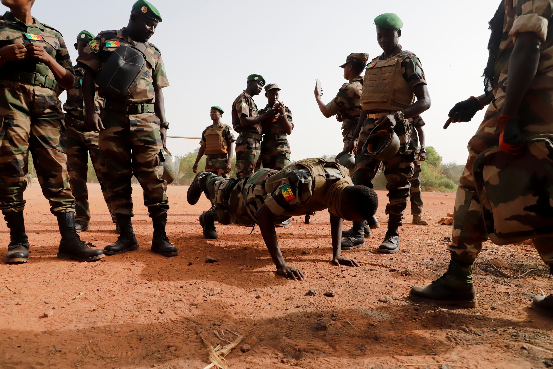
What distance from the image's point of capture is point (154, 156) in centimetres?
343

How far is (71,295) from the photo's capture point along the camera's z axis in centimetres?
225

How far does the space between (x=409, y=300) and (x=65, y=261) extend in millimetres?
2901

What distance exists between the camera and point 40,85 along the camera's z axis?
117 inches

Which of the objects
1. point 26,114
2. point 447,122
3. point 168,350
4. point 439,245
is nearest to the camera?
point 168,350

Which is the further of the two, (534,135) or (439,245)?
(439,245)

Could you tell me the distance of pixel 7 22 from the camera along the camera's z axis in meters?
2.84

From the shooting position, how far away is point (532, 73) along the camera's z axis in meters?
1.77

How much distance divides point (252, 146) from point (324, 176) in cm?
333

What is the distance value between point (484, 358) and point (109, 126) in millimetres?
3410

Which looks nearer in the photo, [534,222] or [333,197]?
[534,222]

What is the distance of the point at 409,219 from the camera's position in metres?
6.68

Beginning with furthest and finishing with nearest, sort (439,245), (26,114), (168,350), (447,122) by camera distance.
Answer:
(439,245) > (26,114) > (447,122) > (168,350)

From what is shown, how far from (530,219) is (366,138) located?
7.74ft

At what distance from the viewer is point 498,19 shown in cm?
223

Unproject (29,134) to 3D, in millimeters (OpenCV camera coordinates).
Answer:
(-2178, -440, 2975)

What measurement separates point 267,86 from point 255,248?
3.38 metres

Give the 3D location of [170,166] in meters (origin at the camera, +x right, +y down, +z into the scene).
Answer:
(-1.18, -0.20, 3.75)

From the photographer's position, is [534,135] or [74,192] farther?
[74,192]

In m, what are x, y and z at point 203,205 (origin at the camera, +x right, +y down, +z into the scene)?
(-2.15, 0.60, 9.92)

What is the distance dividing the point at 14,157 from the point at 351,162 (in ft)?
11.5

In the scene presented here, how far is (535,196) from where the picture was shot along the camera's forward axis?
5.49 feet

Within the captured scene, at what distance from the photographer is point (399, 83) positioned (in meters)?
3.67
